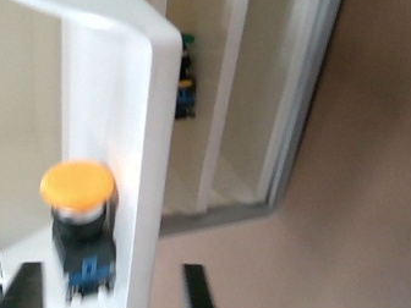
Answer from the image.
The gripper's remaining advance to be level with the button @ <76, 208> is 8.3 cm.
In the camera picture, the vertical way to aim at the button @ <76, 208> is up.
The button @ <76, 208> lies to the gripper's left.
